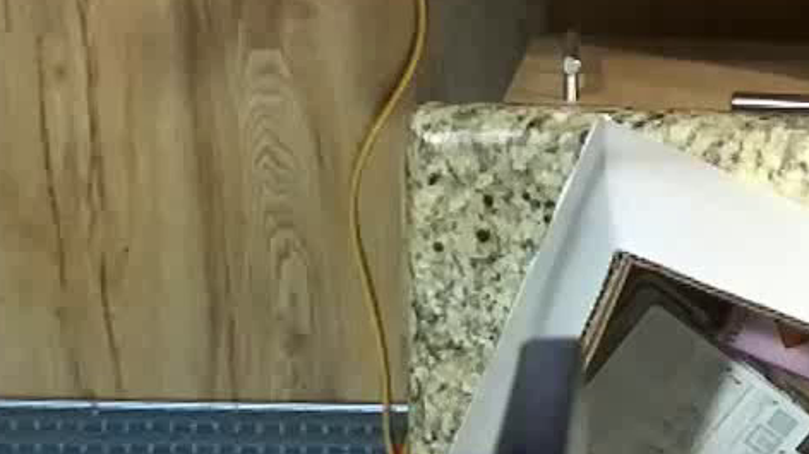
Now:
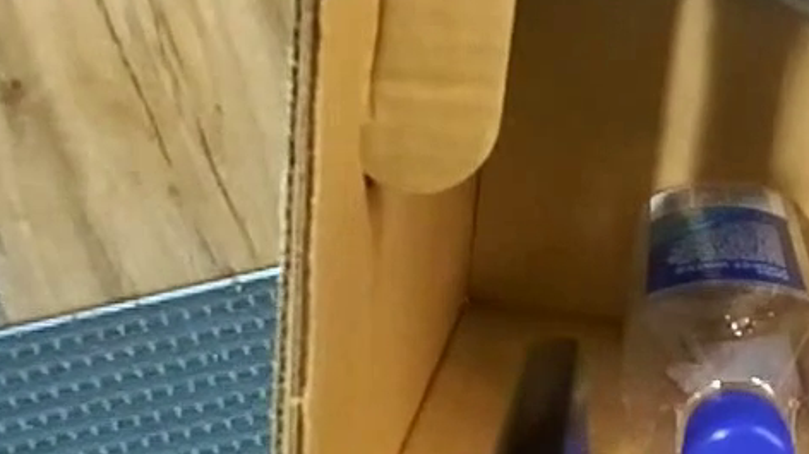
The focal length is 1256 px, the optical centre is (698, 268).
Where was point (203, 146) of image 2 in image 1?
[101, 279]
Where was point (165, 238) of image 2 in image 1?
[37, 352]
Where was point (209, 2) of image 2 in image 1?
[148, 158]
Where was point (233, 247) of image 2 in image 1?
[101, 375]
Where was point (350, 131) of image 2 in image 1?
out of view
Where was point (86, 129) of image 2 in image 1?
out of view
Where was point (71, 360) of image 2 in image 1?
out of view
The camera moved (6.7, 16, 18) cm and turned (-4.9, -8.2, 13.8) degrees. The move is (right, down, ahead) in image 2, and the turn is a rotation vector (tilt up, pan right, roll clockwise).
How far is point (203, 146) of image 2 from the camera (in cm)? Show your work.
In image 1: (101, 279)
Lens distortion: small
Without the rotation = (101, 279) rotated by (4.9, 8.2, -13.8) degrees = (314, 288)
Shift in y = 288 - 146 = 142 px
Pixels from centre = 288 - 268 = 20 px
Depth = (focal length · move down - pixels from centre · move ahead) / shift = (1256 · 16 - 20 · 18) / 142 = (20096 - 360) / 142 = 19736 / 142 = 139.0 cm
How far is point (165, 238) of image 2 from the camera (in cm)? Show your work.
In image 1: (37, 352)
Lens distortion: small
Without the rotation = (37, 352) rotated by (4.9, 8.2, -13.8) degrees = (277, 368)
Shift in y = 368 - 238 = 130 px
Pixels from centre = 368 - 268 = 100 px
Depth = (focal length · move down - pixels from centre · move ahead) / shift = (1256 · 16 - 100 · 18) / 130 = (20096 - 1800) / 130 = 18296 / 130 = 140.7 cm
